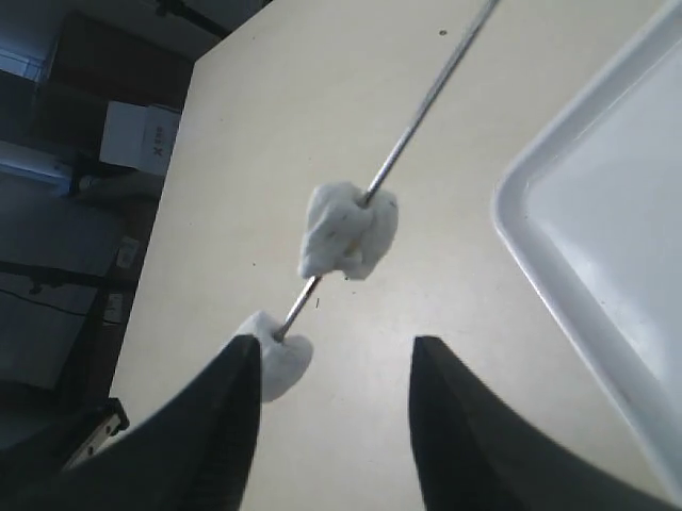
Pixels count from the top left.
> Compute the lateral displacement of the tray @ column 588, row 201 from the center of the fingertips.
a: right: 0.13 m b: left: 0.13 m
a
> How far forward until the jaws are level with the tray?
a: 0.31 m b: 0.16 m
b
